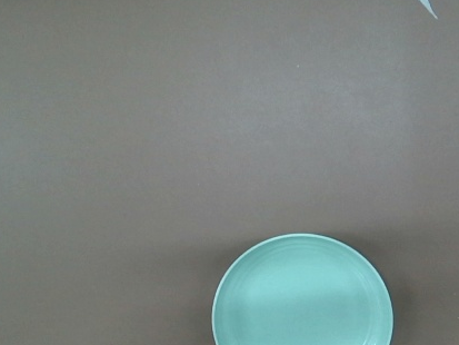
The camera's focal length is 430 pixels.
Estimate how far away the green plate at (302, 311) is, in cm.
46.8
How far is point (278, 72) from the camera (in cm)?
45.8
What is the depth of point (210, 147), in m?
0.472
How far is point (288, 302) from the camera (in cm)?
48.8
